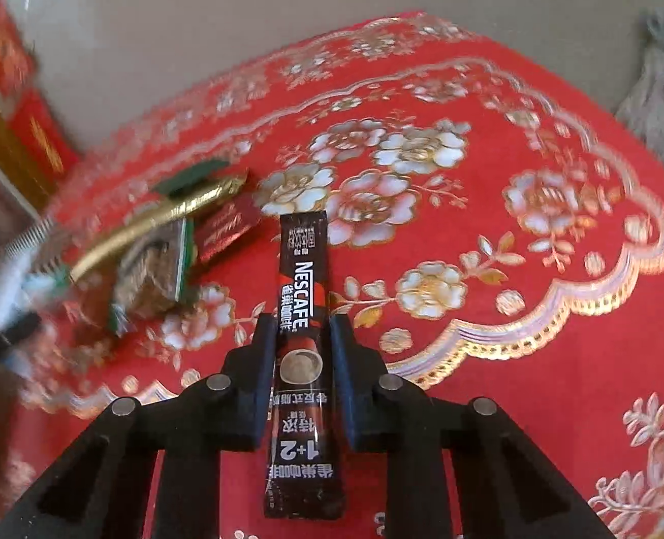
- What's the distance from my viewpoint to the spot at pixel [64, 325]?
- The z-distance from the camera to the spot at pixel [64, 325] is 19.4 centimeters.
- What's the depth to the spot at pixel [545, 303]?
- The spot at pixel [545, 303] lies at roughly 11.0 centimeters from the camera.
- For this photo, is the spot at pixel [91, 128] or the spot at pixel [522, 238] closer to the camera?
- Of the spot at pixel [91, 128] and the spot at pixel [522, 238], the lower depth value goes to the spot at pixel [522, 238].
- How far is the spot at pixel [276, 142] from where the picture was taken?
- The spot at pixel [276, 142] lies at roughly 24.5 centimeters from the camera.
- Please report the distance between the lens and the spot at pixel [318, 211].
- From the look of it, the spot at pixel [318, 211] is 17.1 centimeters from the camera.
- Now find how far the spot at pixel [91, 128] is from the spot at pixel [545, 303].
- Taking depth into account, the spot at pixel [545, 303] and the spot at pixel [91, 128] are 81.9 centimeters apart.
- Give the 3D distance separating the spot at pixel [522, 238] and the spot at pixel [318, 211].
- The distance of the spot at pixel [522, 238] from the spot at pixel [318, 211] is about 10.9 centimeters.
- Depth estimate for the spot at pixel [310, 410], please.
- Looking through the camera, the spot at pixel [310, 410] is about 9.6 centimeters away.
